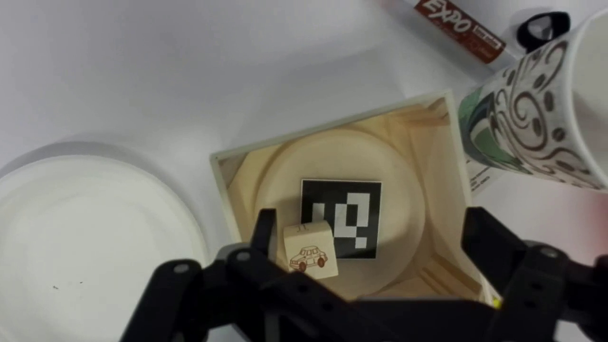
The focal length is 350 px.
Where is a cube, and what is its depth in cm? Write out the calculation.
Pixel: (310, 261)
Endpoints: (285, 254), (334, 247)
Span in pixels = √((334 - 285)² + (254 - 247)²) = 49 px
Real span ≈ 2.9 cm
Distance from the camera = focal length × real span / span in pixels = 350 × 2.9 / 49 = 20.7 cm
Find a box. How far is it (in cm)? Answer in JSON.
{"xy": [440, 164], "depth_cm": 20.0}
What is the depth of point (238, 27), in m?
0.219
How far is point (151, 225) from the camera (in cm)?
22.9
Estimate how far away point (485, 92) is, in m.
0.204
